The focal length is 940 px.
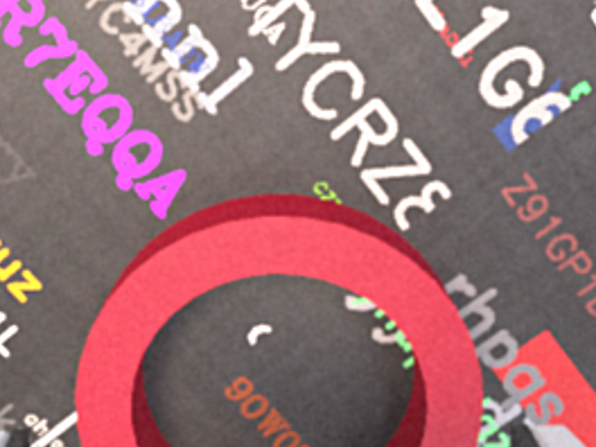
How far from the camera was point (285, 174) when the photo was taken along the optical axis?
245mm

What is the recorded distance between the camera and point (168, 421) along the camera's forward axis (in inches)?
10.30

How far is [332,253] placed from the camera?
0.739 ft

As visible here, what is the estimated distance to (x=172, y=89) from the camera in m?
0.238
